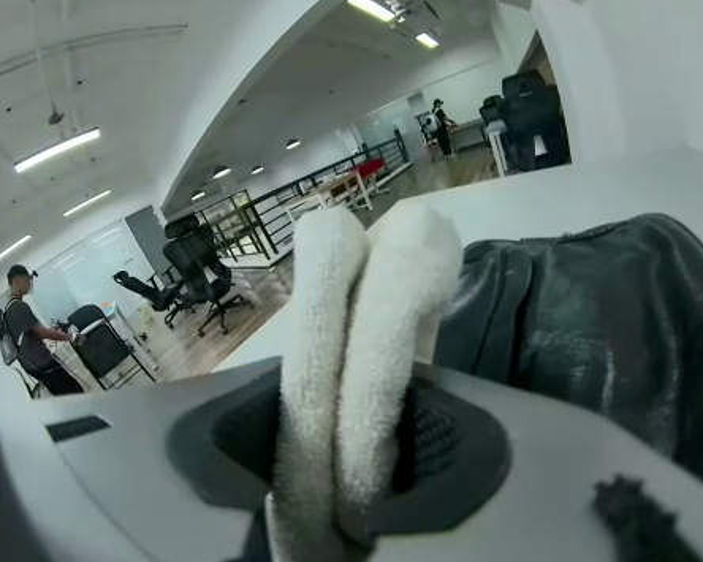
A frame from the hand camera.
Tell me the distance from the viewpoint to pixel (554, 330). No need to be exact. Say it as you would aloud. one hundred twenty-one millimetres
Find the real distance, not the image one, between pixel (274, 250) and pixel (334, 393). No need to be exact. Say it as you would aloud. three thousand seven hundred twenty-four millimetres
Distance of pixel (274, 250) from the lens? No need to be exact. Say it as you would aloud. three thousand five hundred seventy-one millimetres
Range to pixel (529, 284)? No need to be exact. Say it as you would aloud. one hundred sixty-three millimetres
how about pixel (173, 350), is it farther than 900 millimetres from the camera yes
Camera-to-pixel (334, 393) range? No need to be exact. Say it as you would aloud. seventy-six millimetres
